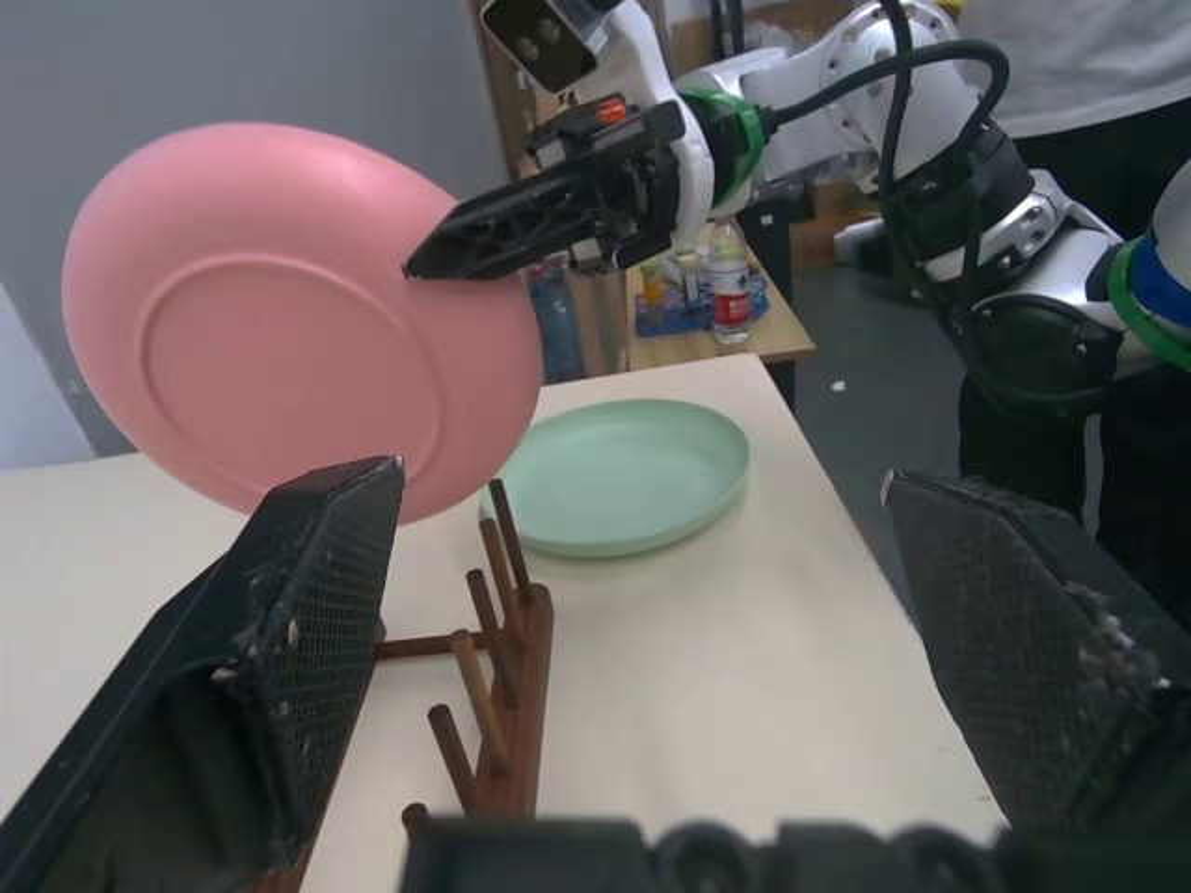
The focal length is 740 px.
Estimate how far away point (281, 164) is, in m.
0.22
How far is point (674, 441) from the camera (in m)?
0.56
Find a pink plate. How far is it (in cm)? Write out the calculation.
Position in the image: (250, 330)
Opposite edges: (63, 304), (536, 337)
Apparent span = sqrt((536 - 63)^2 + (337 - 304)^2) = 474 px
Physical span: about 15.8 cm
Distance from the camera = focal length * physical span / apparent span = 740 * 15.8 / 474 = 24.7 cm
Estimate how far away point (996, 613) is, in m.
0.07
